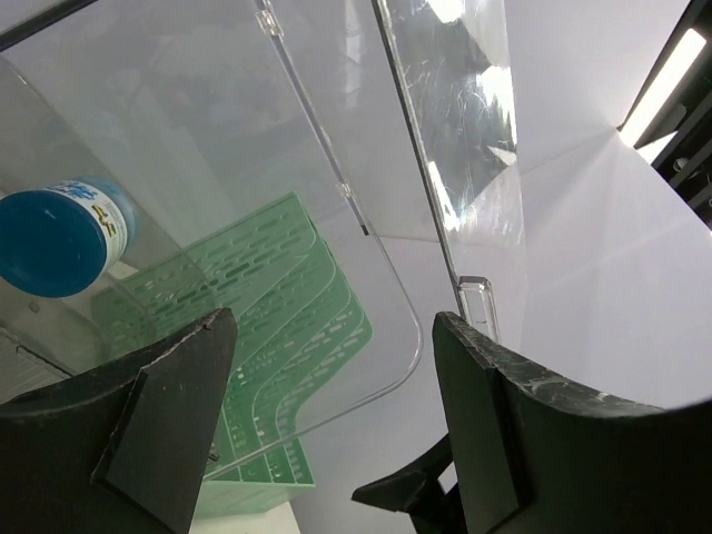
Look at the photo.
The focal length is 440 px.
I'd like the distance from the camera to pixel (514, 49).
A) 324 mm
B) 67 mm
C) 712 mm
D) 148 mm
C
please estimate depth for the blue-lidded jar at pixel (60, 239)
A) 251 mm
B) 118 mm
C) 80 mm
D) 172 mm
A
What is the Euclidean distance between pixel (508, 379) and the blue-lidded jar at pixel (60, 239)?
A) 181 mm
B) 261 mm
B
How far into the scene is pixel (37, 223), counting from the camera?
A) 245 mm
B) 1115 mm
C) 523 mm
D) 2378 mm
A
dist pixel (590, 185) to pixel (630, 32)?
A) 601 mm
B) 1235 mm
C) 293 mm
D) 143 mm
C
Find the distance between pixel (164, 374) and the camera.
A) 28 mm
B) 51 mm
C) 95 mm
C
